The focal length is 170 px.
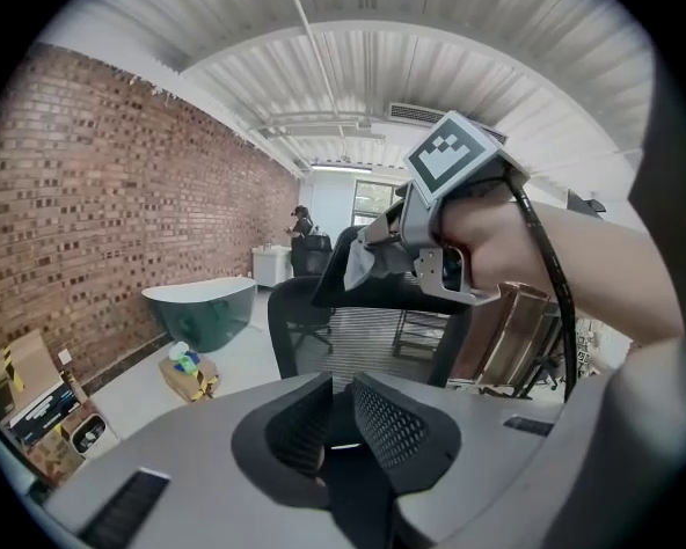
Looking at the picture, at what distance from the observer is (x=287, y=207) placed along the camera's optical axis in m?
3.411

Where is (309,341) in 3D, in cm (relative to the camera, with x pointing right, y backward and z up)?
(-6.7, -33.8, -13.6)

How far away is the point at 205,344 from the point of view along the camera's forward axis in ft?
3.981

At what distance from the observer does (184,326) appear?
1025 millimetres

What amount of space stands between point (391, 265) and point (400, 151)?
3.201 meters

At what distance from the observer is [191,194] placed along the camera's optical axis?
4.364 feet

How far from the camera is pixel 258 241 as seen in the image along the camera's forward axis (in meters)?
2.674

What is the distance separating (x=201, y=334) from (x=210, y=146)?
187.5 centimetres

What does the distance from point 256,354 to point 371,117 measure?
273.9 cm

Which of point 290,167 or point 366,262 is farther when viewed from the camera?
point 290,167

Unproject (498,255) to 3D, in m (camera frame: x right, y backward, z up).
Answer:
(0.113, -0.102, 0.015)

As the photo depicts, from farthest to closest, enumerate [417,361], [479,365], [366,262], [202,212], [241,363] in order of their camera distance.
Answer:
[202,212], [241,363], [479,365], [417,361], [366,262]

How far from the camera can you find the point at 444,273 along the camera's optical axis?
13.7cm

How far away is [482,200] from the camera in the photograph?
0.344 ft

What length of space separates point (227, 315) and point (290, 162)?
9.750 feet

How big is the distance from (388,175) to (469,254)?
3.910m

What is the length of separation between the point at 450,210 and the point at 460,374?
154.9cm

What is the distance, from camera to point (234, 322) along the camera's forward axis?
156.3 cm

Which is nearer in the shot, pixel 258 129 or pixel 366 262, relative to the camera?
pixel 366 262

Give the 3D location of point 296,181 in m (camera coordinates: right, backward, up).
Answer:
(-1.019, -3.504, 2.037)

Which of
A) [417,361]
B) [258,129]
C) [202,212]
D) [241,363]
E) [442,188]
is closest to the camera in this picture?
[442,188]

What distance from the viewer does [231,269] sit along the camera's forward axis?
6.993 feet

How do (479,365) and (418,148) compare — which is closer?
(418,148)
